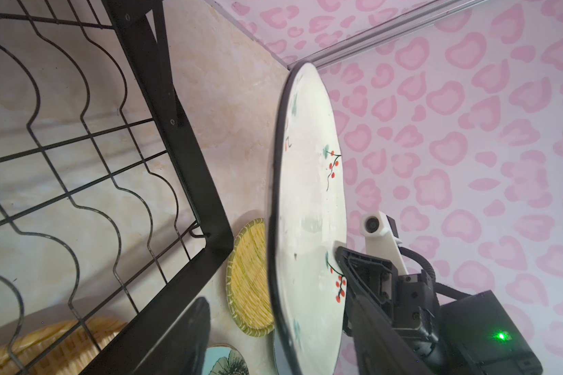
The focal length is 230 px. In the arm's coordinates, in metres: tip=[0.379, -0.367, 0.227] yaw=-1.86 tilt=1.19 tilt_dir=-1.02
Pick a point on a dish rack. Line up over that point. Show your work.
Dish rack: pixel (202, 195)
Spot straight below the gripper: (62, 283)
Offset right in the picture ≈ 0.100 m
Offset up in the picture ≈ 0.086 m
Picture right, in the arm's axes = (cos(yaw), sin(yaw)) = (cos(-1.86), sin(-1.86)) = (-0.285, -0.958)
Picture up, in the arm's axes = (-sin(yaw), cos(yaw)) = (0.958, -0.285)
Move = offset right * picture right + offset up * picture up = 0.100 * (-0.285, -0.958) + 0.086 * (0.958, -0.285) = (0.054, -0.120) m
New position = tip + move = (0.379, -0.367) + (0.054, -0.120) = (0.433, -0.487) m
Distance to move = sqrt(0.054^2 + (-0.120)^2) = 0.132 m
Lined up to begin with (within 0.02 m)? 0.132 >= 0.02, so no
